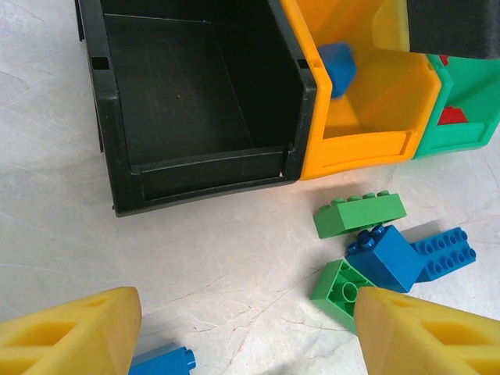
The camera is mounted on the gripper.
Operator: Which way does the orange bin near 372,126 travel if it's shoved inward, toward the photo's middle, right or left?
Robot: Left
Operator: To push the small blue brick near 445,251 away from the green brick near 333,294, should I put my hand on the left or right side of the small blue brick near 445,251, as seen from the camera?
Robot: Left
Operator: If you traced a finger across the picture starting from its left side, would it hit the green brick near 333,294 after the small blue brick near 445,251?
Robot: No
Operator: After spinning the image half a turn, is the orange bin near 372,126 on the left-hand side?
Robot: Yes
